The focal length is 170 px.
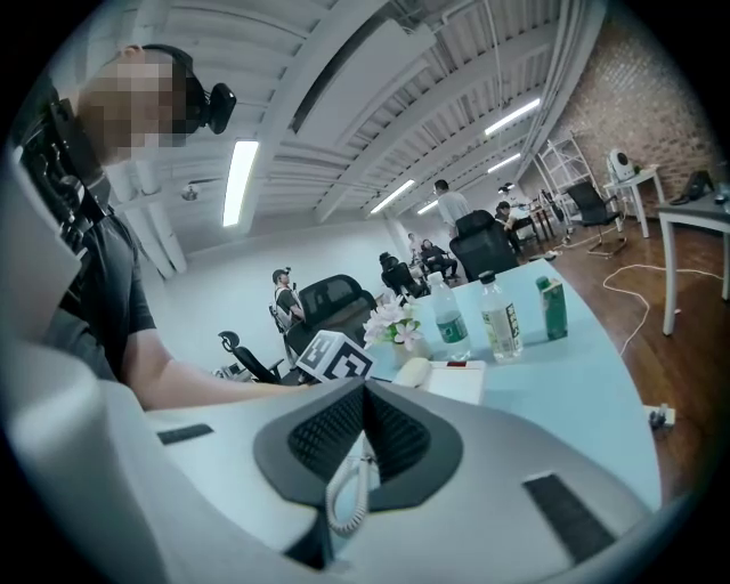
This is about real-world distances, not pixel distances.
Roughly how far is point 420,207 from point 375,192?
1.76 m

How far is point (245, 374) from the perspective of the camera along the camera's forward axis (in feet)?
5.02

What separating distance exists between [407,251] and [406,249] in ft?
0.24

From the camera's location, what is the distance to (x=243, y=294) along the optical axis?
2.43 meters

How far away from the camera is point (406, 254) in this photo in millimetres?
4757

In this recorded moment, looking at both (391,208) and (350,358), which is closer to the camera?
(350,358)

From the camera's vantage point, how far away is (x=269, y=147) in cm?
133.9

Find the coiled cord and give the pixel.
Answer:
[348, 491]

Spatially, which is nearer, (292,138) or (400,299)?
(400,299)

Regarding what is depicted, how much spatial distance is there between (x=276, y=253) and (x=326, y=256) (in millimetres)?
1015

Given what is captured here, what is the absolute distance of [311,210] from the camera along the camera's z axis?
11.682 feet

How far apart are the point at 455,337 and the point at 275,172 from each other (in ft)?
9.54

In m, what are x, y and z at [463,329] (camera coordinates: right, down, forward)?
(0.226, 0.089, 0.361)

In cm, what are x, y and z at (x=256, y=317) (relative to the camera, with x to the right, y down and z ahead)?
(-173.1, 43.2, 246.2)

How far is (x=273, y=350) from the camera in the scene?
8.161ft

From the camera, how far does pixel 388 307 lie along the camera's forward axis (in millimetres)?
465

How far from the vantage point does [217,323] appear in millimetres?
2093

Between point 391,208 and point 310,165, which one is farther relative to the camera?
point 391,208
